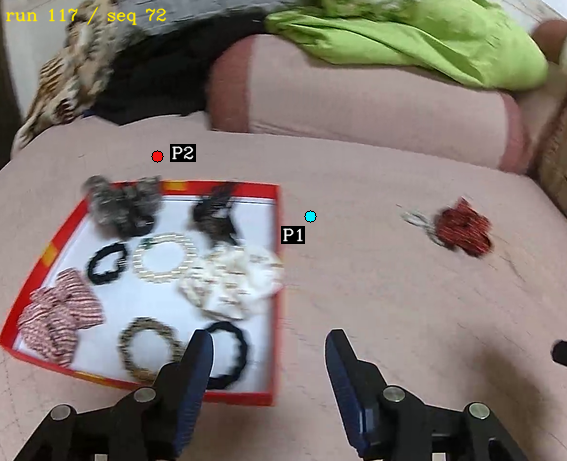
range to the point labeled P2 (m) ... 0.49
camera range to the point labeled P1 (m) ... 0.38
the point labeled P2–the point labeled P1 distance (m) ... 0.30
